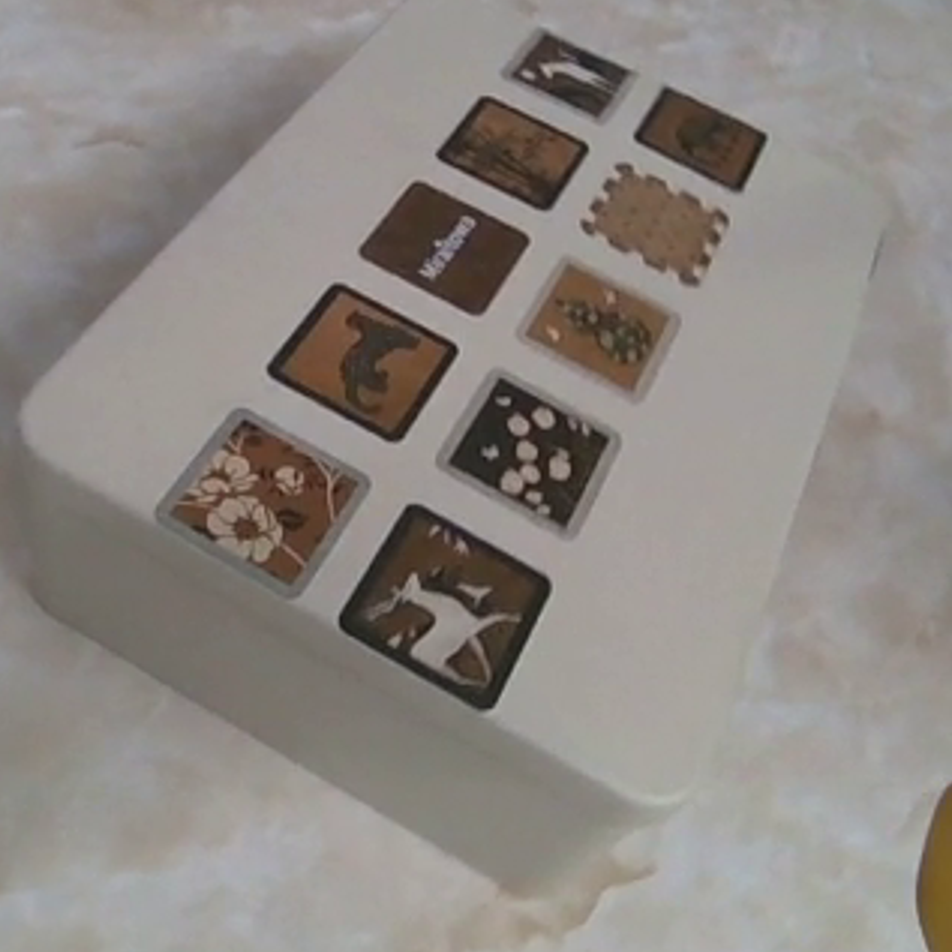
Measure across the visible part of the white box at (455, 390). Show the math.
True size ≈ 17.6 cm
Opposite edges: (188, 231), (770, 578)
Size in the image = √((770 - 188)² + (578 - 231)²) = 678 px
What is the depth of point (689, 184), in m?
0.37
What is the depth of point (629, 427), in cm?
30.9
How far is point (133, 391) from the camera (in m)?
0.29
